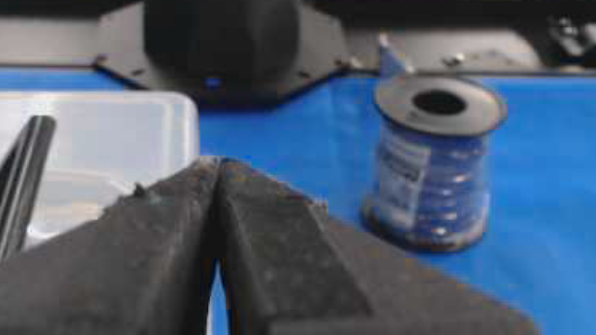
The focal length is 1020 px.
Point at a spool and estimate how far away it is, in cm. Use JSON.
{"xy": [434, 161], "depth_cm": 58.8}
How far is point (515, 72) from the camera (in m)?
0.818
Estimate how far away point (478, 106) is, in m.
0.601
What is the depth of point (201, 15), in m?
0.750
